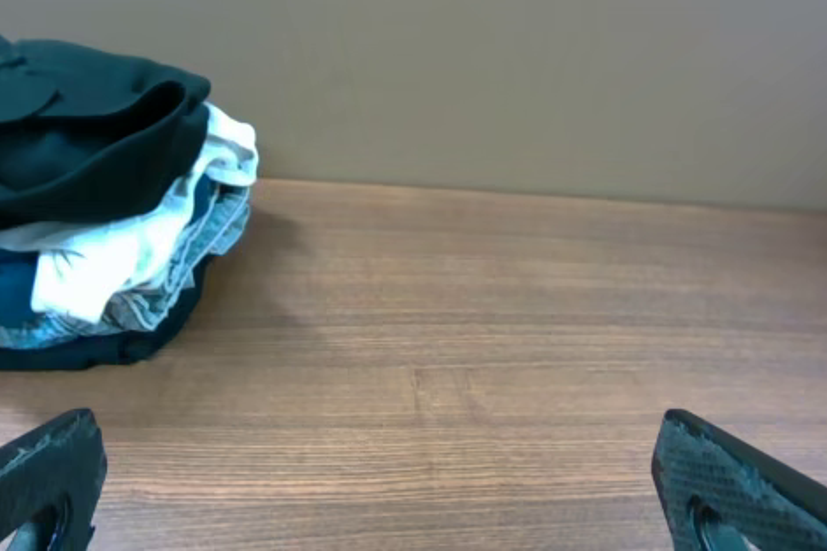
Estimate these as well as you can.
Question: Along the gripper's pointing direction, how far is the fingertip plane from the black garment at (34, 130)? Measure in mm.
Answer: 224 millimetres

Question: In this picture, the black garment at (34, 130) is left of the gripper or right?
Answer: Left

